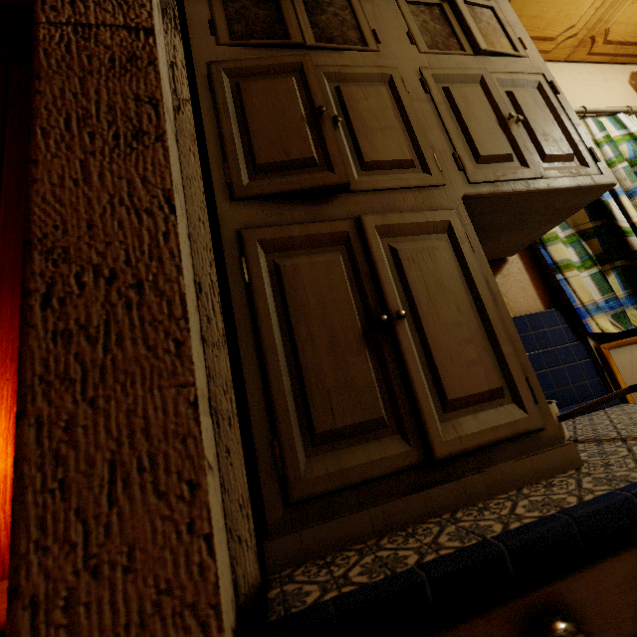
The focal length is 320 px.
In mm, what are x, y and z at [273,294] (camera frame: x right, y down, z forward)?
(-103, -56, 727)

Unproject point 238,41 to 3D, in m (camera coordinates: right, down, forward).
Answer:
(-0.24, -0.84, 0.96)

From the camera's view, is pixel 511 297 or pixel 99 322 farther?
pixel 511 297

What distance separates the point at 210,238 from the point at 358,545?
26.8 inches

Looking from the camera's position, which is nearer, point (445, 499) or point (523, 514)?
point (523, 514)

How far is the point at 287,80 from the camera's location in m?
0.91

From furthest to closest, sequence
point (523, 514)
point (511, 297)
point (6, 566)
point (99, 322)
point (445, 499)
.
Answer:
1. point (511, 297)
2. point (6, 566)
3. point (445, 499)
4. point (523, 514)
5. point (99, 322)

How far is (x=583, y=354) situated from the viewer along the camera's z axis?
1388 millimetres

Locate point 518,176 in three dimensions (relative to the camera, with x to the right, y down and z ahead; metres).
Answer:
(0.61, -0.43, 0.97)

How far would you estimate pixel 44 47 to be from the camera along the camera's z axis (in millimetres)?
617

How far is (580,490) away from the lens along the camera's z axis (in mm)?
581

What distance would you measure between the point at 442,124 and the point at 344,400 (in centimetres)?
92

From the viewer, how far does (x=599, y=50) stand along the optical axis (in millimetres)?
2154

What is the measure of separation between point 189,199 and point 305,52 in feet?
2.24

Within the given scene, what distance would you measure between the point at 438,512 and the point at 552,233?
1.48 m

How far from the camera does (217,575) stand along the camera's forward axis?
40 cm

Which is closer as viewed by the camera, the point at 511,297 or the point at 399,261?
the point at 399,261

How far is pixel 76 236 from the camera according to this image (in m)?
0.51

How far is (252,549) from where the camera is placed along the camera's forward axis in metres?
0.54

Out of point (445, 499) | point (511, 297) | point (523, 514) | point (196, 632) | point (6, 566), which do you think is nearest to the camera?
point (196, 632)

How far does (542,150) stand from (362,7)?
808mm

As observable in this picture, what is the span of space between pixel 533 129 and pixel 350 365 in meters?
1.06

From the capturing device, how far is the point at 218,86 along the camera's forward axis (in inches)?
34.9
